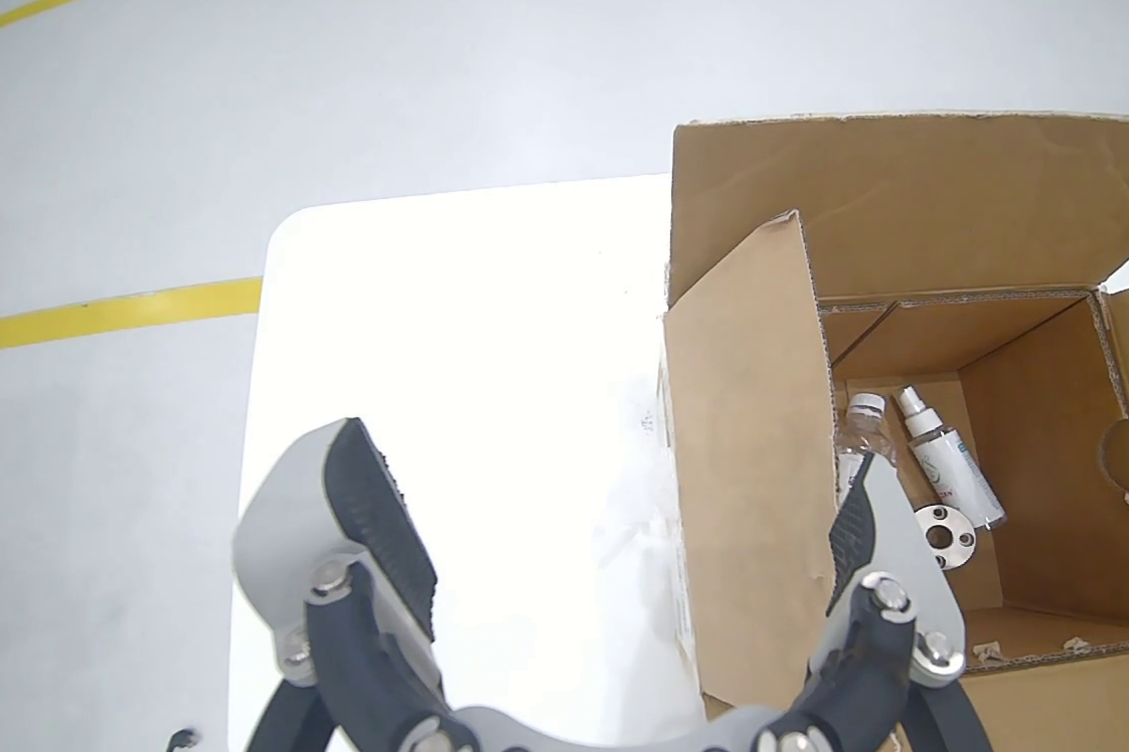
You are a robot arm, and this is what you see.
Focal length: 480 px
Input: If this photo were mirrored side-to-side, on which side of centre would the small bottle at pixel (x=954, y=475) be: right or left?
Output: Left
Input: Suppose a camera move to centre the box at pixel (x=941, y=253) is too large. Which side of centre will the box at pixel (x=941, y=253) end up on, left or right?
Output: Left
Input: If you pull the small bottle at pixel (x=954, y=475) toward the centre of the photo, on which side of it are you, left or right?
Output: Left
